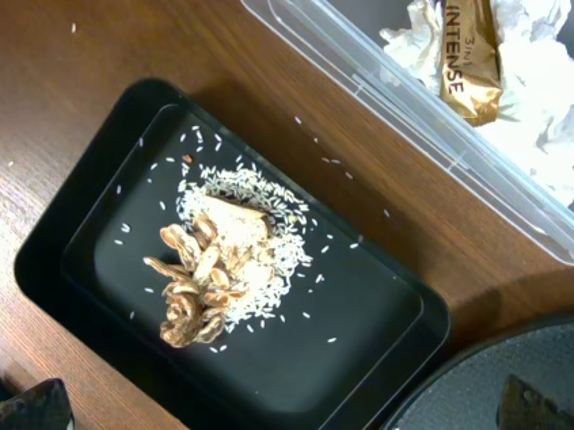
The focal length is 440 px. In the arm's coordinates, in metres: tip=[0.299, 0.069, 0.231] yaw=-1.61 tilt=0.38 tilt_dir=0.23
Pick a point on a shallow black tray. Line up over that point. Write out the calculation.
Shallow black tray: at (280, 398)
Spot straight below the gripper: (321, 263)
Gap right in the image ~ -0.031 m
Gap up in the image ~ -0.108 m
Image right, in the arm's axes = (cos(yaw), sin(yaw)) = (cos(-1.61), sin(-1.61)) = (-0.039, -0.999)
Image up, in the arm's axes = (-sin(yaw), cos(yaw)) = (0.999, -0.039)
Move = gap right * image right + gap up * image up = -0.031 * (-0.039, -0.999) + (-0.108) * (0.999, -0.039) = (-0.107, 0.035) m
Goal = tip + move = (0.299, 0.069) + (-0.107, 0.035) = (0.192, 0.104) m
Length of the move = sqrt((-0.107)**2 + 0.035**2) = 0.113 m
Lined up before moving (within 0.02 m)? 0.113 >= 0.02, so no
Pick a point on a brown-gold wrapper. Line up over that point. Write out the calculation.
Brown-gold wrapper: at (470, 46)
Spot straight below the gripper: (321, 263)
Gap right in the image ~ 0.092 m
Gap up in the image ~ 0.143 m
Image right, in the arm's axes = (cos(yaw), sin(yaw)) = (cos(-1.61), sin(-1.61)) = (-0.039, -0.999)
Image up, in the arm's axes = (-sin(yaw), cos(yaw)) = (0.999, -0.039)
Move = gap right * image right + gap up * image up = 0.092 * (-0.039, -0.999) + 0.143 * (0.999, -0.039) = (0.139, -0.097) m
Goal = tip + move = (0.299, 0.069) + (0.139, -0.097) = (0.438, -0.028) m
Length of the move = sqrt(0.139**2 + (-0.097)**2) = 0.169 m
Lined up before moving (within 0.02 m)? 0.169 >= 0.02, so no
